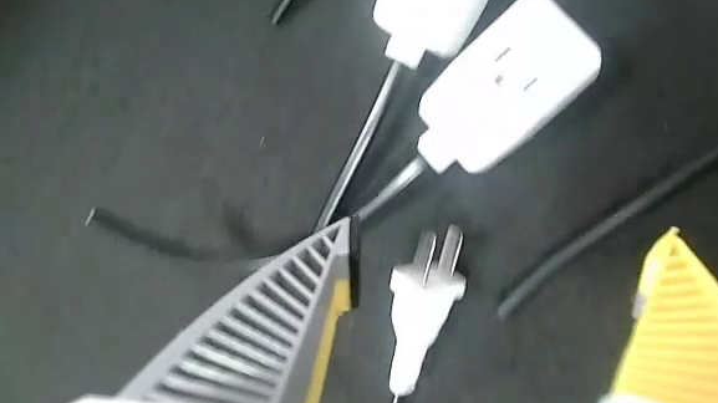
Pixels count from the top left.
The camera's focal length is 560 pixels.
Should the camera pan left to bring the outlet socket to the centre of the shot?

No

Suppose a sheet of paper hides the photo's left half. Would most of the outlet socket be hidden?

No

